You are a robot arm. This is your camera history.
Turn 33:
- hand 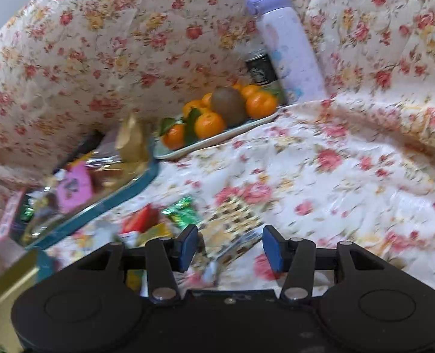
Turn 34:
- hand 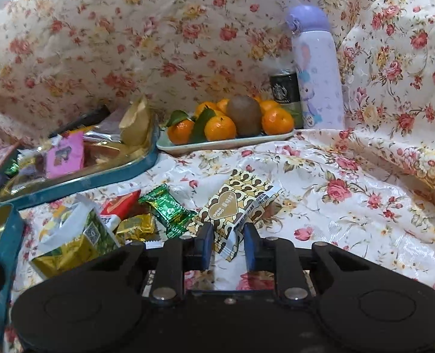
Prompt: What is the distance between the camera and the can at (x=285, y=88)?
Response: 0.315 metres or so.

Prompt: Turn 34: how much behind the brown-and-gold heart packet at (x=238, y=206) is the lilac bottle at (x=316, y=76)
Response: 0.101 metres farther.

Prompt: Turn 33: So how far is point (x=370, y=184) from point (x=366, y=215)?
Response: I get 0.032 metres.

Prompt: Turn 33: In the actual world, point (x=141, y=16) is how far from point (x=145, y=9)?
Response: Approximately 0.014 metres.

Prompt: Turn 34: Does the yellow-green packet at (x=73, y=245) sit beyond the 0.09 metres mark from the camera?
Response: yes

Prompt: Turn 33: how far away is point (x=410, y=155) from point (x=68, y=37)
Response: Roughly 0.483 metres.

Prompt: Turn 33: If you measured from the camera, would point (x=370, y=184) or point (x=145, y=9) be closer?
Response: Point (x=370, y=184) sits closer.

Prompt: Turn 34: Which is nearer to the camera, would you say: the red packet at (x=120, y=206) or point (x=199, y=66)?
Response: Looks like the red packet at (x=120, y=206).

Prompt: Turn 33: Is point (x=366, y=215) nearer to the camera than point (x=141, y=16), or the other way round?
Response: Point (x=366, y=215).

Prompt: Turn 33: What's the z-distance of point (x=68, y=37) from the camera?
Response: 0.249 metres, roughly.

